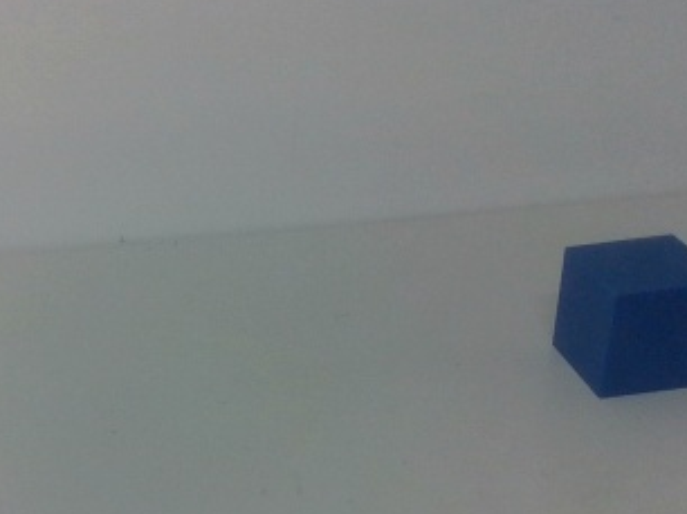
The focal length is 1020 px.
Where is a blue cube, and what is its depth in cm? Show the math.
Position in the image: (643, 295)
Edges: (633, 241), (651, 388)
Size in pixels = √((651 − 633)² + (388 − 241)²) = 148 px
Physical size ≈ 6.4 cm
Distance from the camera = focal length × physical size ÷ size in pixels = 1020 × 6.4 ÷ 148 = 44.1 cm
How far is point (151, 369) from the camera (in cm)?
48.5
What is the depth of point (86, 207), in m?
0.598
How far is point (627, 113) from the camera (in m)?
0.586
